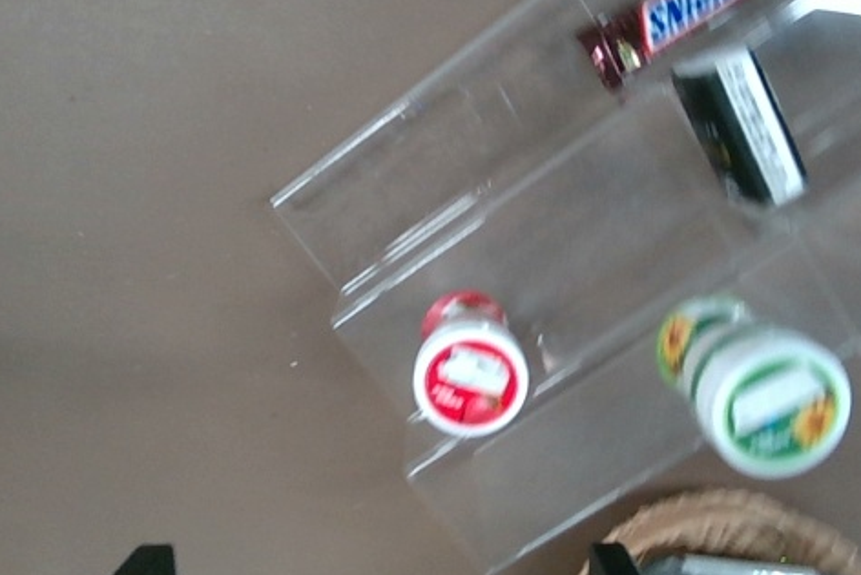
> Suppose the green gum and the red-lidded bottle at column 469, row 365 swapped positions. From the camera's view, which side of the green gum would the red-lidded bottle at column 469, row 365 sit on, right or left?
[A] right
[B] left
[A] right
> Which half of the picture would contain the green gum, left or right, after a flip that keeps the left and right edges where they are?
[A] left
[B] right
[B] right
